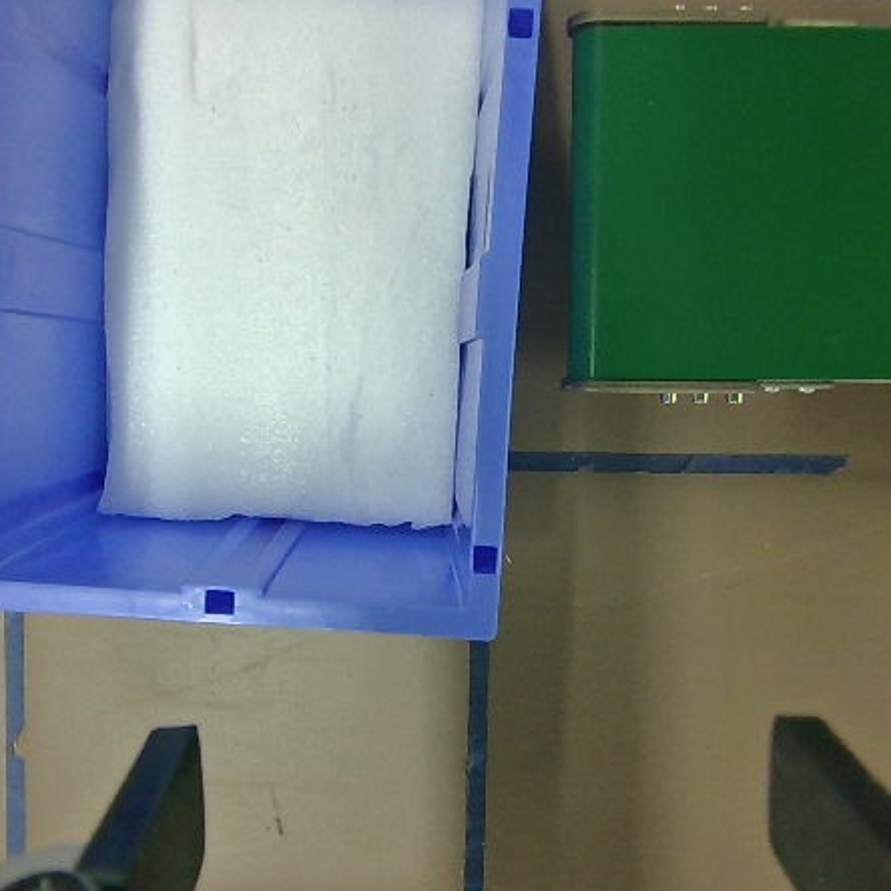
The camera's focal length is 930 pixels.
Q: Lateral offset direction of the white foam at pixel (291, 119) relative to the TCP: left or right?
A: Left
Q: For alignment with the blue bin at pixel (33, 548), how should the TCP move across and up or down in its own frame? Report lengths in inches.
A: Left: 6.5 in / down: 0.8 in
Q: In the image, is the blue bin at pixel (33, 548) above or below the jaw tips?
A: Above
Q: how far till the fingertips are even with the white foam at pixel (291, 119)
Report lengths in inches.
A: Around 11.4 in
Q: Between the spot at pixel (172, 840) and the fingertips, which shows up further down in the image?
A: The spot at pixel (172, 840)
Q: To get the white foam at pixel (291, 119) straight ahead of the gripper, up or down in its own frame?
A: Up
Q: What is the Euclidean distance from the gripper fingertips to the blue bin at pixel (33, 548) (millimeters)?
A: Around 270 mm
